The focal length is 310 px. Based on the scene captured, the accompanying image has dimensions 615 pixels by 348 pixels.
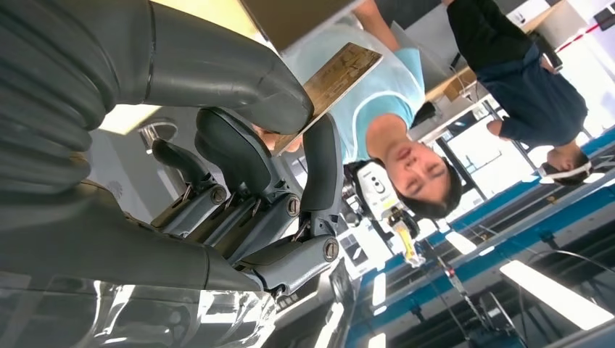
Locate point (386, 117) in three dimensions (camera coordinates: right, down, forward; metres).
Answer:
(0.226, -0.173, 0.887)

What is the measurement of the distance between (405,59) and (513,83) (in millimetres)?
1156

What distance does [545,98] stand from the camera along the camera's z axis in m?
1.617

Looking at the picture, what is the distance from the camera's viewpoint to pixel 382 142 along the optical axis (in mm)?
871

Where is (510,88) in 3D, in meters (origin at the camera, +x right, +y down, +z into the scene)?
(1.117, -0.489, 1.699)

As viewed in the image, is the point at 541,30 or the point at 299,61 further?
the point at 541,30

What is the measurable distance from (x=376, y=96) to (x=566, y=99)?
138.3 cm

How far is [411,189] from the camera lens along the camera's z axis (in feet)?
2.685

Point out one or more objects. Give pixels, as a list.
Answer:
- room key [329,80]

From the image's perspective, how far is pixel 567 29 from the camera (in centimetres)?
215.3

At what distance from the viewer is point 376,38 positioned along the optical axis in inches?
35.83

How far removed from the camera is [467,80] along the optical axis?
2452 mm

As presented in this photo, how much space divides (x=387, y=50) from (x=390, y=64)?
47 millimetres

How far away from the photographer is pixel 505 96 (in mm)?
1728

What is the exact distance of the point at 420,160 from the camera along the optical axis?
0.804m

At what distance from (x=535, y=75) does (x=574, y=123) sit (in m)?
0.314
